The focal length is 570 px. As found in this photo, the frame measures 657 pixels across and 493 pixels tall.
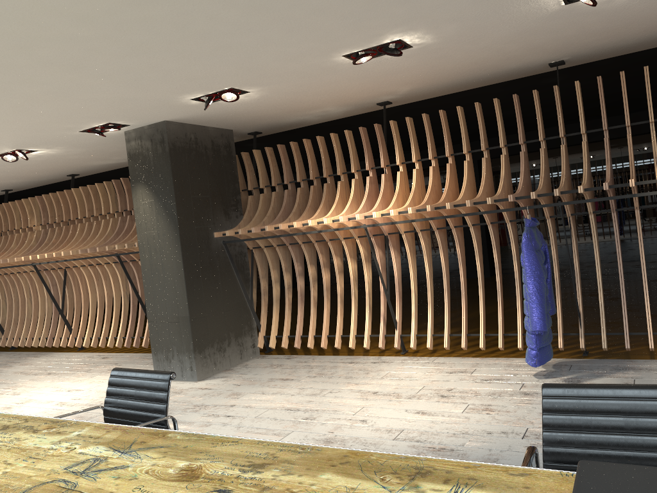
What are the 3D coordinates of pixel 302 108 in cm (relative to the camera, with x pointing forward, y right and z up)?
(618, -28, 140)

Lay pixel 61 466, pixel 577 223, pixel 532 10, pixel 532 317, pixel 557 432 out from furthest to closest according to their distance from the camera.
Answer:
pixel 577 223 > pixel 532 317 > pixel 532 10 > pixel 61 466 > pixel 557 432

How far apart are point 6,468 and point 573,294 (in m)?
8.30

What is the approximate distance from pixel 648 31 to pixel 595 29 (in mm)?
594

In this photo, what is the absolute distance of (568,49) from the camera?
16.5 feet

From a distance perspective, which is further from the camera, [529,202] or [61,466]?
[529,202]

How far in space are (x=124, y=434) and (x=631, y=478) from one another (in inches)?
70.2

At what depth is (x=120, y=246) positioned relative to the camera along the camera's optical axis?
733 cm

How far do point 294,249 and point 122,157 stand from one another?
3046 mm

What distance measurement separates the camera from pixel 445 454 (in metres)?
3.48

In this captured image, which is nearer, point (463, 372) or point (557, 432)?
point (557, 432)

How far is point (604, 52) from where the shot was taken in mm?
5325

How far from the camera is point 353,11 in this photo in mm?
3544

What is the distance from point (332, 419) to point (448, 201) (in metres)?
2.48

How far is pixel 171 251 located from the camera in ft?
19.9

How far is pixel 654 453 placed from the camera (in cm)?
171

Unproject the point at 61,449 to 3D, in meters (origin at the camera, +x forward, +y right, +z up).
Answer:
(2.14, -1.01, -0.80)

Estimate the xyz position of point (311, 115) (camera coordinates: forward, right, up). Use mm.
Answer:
(6618, -198, 1413)

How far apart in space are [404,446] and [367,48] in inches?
113

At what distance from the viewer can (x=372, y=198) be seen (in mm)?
6291

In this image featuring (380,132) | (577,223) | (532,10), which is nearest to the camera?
(532,10)

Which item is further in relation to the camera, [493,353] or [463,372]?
[493,353]

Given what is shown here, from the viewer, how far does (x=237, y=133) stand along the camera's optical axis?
7.20 meters
